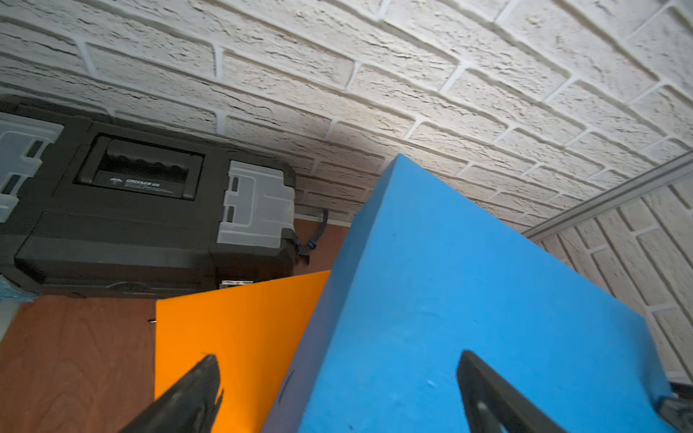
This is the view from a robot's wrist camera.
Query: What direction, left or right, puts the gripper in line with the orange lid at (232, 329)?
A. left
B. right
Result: A
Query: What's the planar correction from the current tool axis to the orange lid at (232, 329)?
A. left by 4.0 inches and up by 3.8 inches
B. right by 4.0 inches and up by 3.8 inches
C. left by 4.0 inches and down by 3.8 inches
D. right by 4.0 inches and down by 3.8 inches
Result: C
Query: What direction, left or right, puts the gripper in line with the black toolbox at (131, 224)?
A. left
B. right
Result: A
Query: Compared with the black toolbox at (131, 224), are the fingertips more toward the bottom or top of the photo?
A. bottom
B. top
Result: A
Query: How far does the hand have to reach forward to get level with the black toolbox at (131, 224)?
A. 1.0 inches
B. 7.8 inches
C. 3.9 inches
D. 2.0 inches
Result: B
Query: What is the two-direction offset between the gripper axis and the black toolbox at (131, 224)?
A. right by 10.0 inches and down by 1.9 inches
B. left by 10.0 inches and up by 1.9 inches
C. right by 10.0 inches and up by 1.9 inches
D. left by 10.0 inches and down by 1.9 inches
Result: D
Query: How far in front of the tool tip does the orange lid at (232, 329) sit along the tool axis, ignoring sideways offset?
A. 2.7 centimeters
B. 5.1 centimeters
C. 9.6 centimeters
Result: C
